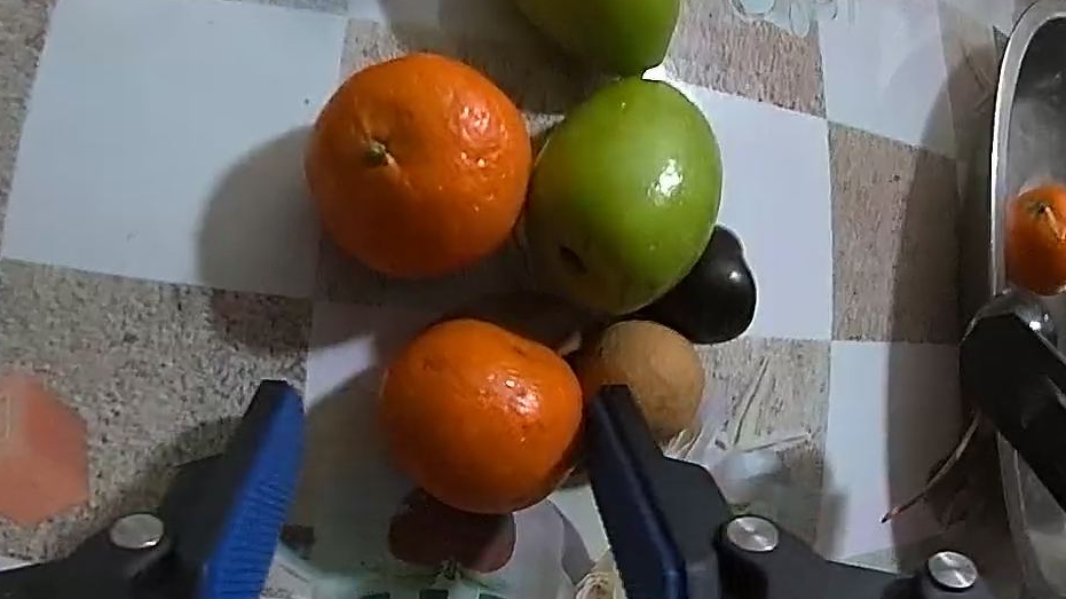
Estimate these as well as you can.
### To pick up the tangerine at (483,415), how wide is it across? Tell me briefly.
It measures about 3.6 cm.

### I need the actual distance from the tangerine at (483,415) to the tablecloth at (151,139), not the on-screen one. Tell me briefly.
It's about 8.6 cm.

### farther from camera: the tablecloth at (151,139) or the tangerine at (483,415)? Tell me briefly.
The tablecloth is further.

